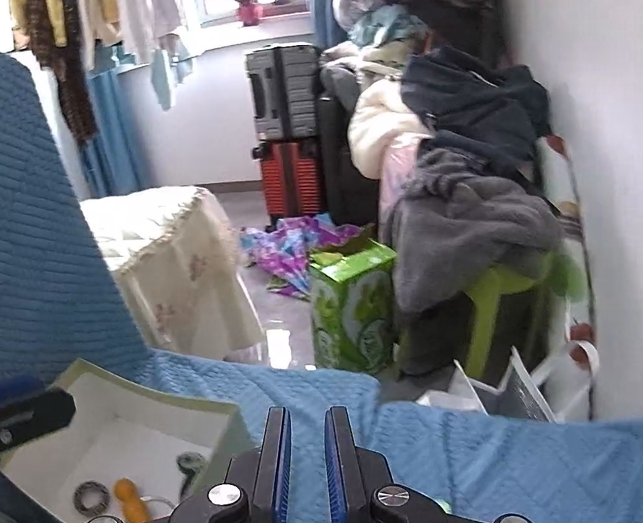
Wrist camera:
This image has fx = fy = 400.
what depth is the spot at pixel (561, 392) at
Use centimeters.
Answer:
61.2 centimeters
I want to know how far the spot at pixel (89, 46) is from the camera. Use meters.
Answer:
0.990 meters
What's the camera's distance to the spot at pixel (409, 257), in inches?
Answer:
29.9 inches
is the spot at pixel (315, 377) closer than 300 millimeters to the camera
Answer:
No
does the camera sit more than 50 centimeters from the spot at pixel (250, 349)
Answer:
Yes
